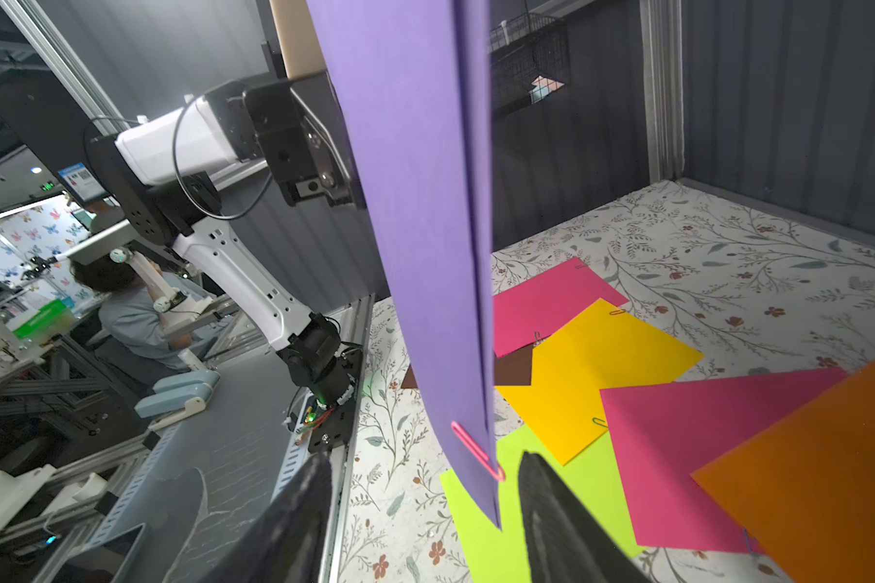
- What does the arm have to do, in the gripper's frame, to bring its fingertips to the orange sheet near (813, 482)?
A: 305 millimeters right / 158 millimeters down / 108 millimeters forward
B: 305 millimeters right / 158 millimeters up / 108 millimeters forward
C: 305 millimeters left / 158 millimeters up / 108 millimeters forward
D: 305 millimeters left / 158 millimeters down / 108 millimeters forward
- A
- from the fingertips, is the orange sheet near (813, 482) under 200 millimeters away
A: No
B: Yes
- A
